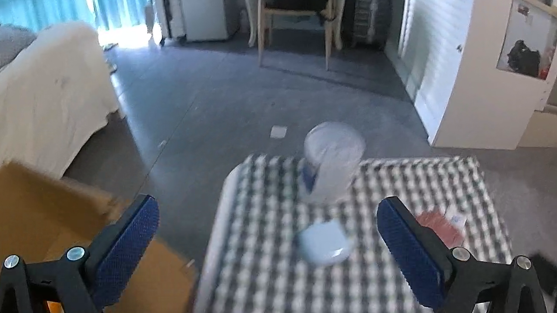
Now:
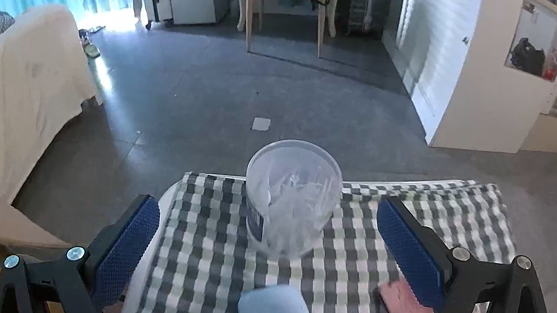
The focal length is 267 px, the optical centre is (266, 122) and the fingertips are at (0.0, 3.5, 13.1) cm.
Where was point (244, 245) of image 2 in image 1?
[297, 202]
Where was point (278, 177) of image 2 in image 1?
[321, 149]
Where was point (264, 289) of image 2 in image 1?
[315, 225]
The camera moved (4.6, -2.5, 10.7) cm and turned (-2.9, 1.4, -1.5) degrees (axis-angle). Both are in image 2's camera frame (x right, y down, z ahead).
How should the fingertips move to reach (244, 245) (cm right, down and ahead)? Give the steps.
Match in image 1: (297, 202)
Lens distortion: too large to triangulate
Estimated depth ≈ 20.8 cm
Right of the camera ≈ -1.9 cm
Down from the camera ≈ 10.4 cm
Offset = (right, down, depth) − fingertips = (-1.9, 10.4, 20.8) − (0.0, 3.5, 13.1) = (-1.9, 6.9, 7.7) cm
Would closing now pinch that exact spot? no
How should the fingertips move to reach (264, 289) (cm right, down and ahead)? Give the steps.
Match in image 1: (315, 225)
Lens distortion: too large to triangulate
Estimated depth ≈ 16.8 cm
Right of the camera ≈ -0.2 cm
Down from the camera ≈ 12.2 cm
Offset = (right, down, depth) − fingertips = (-0.2, 12.2, 16.8) − (0.0, 3.5, 13.1) = (-0.2, 8.7, 3.7) cm
Would closing now pinch that exact spot? no
